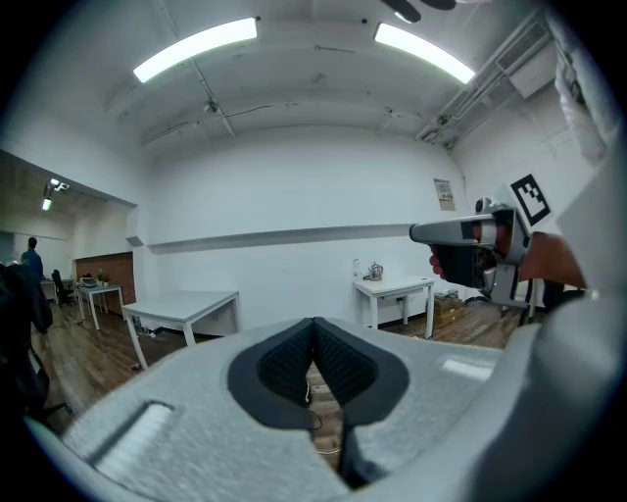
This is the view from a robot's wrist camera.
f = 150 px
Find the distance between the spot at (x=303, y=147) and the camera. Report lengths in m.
~1.862 metres
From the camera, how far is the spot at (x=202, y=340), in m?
~1.688 metres
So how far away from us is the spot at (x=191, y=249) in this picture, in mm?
~1834 millimetres
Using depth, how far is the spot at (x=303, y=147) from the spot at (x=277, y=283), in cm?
~192.2 centimetres
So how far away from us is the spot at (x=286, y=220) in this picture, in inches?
~70.2 inches
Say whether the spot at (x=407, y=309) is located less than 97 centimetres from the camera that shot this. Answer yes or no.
No
